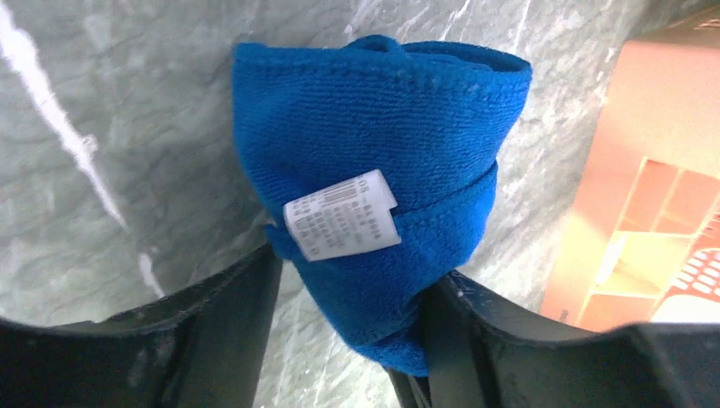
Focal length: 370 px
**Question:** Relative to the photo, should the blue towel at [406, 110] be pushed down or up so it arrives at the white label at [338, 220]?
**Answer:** down

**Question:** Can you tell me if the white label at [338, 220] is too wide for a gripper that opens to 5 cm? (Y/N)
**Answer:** N

